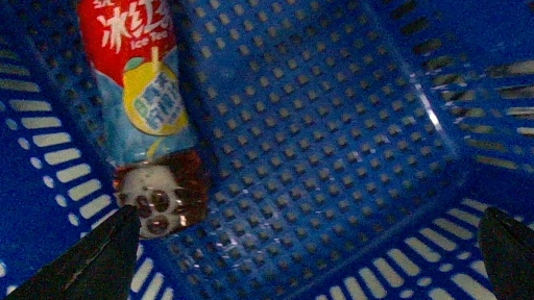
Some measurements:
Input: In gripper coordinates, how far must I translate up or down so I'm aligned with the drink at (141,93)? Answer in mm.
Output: Down: 49 mm.
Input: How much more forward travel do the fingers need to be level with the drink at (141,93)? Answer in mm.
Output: 177 mm.
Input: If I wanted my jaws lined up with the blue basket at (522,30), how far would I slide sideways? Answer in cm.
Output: Right: 12.5 cm.
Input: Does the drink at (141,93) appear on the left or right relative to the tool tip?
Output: Left.
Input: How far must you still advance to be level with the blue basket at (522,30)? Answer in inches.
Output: 5.6 in.
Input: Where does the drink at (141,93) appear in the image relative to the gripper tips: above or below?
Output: Above.
